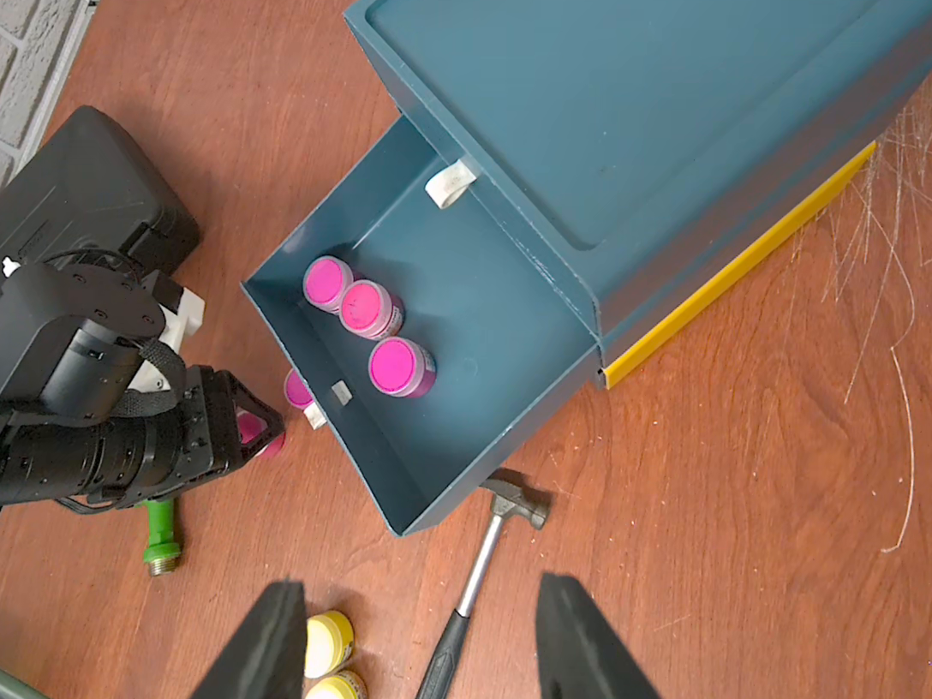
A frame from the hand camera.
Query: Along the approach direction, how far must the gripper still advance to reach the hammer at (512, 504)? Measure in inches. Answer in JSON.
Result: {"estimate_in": 8.9}
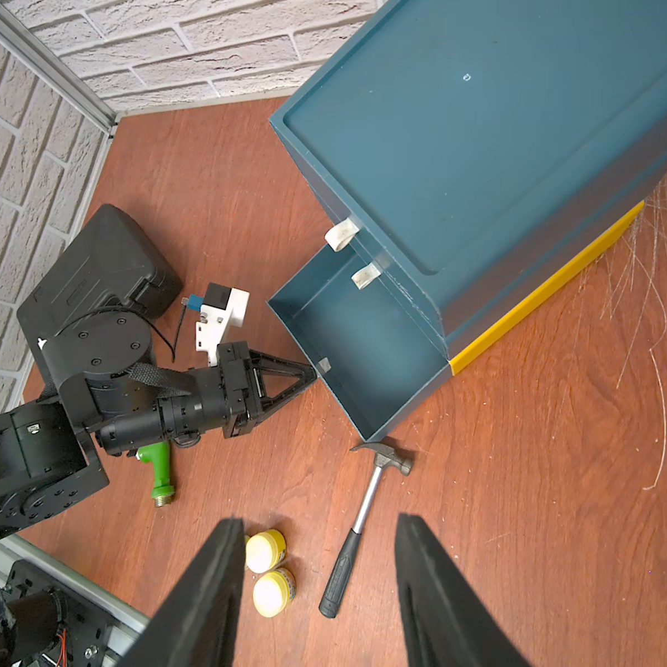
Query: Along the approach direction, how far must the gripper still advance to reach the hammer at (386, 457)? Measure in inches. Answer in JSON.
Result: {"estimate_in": 8.9}
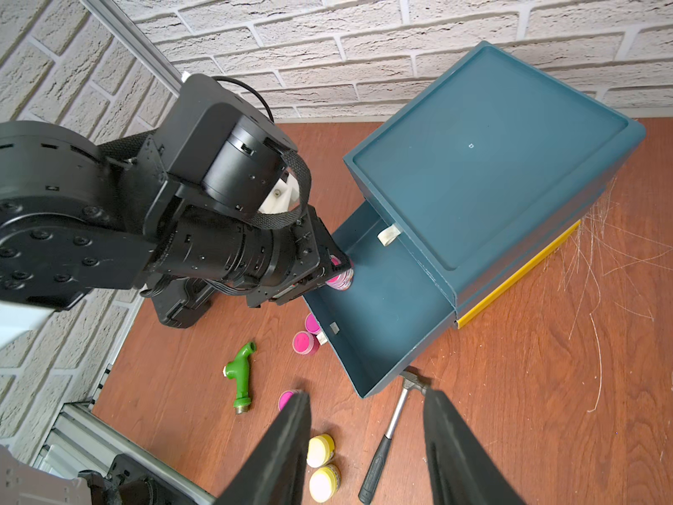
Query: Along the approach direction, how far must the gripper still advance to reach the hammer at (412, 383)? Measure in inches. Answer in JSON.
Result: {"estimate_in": 8.6}
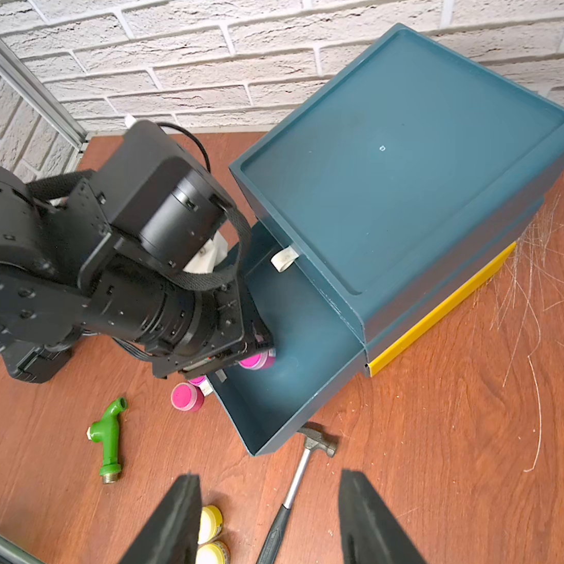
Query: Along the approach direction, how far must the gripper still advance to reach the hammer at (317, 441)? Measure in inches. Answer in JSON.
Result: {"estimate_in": 9.1}
